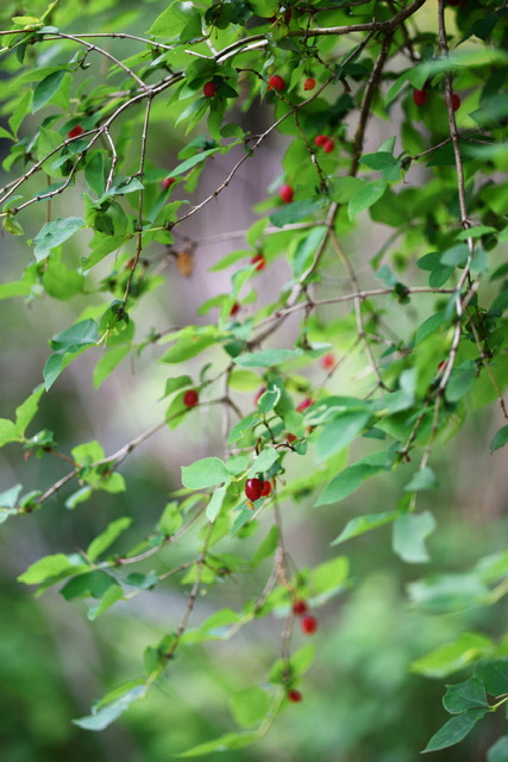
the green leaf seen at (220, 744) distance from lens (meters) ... 0.50
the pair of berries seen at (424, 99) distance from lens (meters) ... 0.48
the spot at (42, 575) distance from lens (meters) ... 0.47
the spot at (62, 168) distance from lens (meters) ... 0.43
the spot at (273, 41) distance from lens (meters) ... 0.43
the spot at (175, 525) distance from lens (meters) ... 0.49
